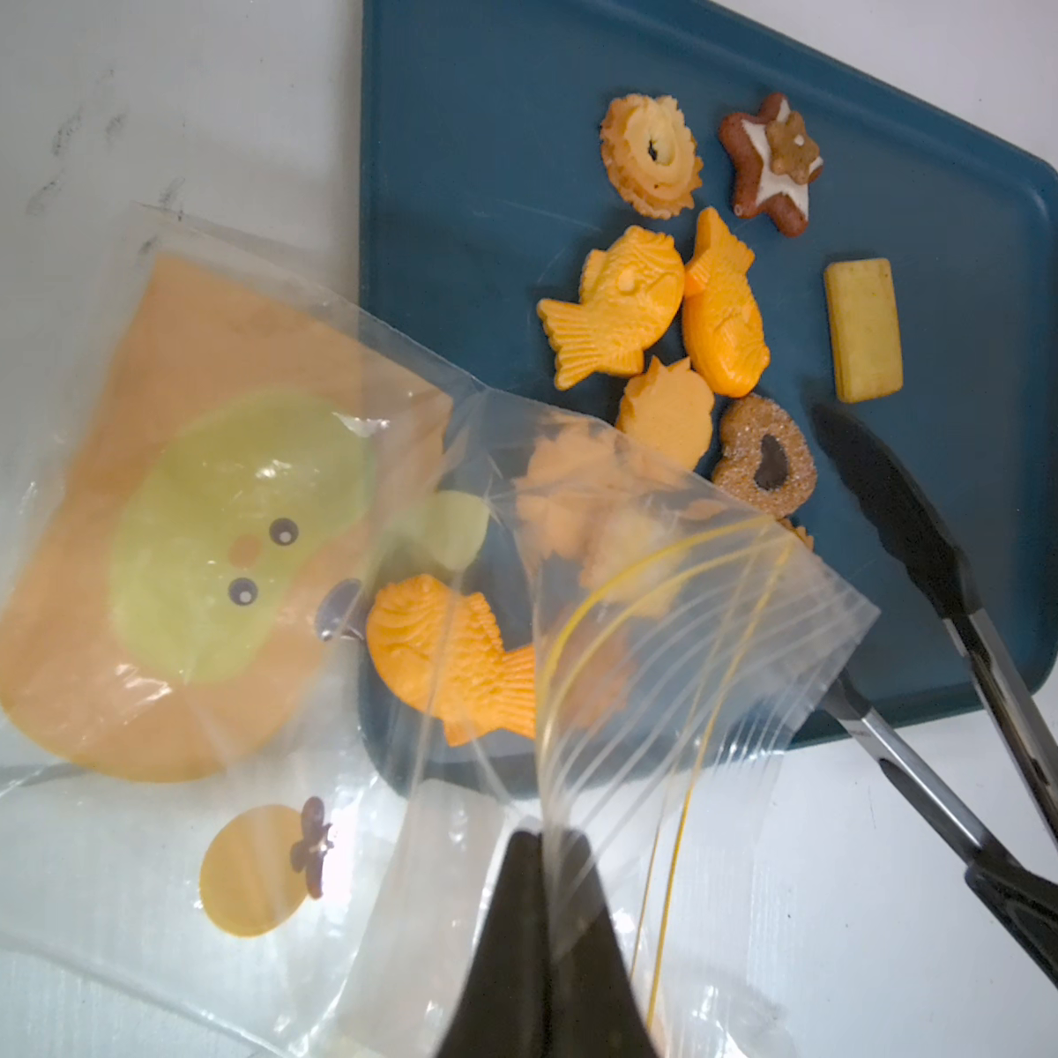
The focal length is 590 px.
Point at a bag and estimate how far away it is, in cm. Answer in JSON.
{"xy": [217, 585], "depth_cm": 15.6}
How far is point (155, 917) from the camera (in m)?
0.165
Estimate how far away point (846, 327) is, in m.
0.251
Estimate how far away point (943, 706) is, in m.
0.296
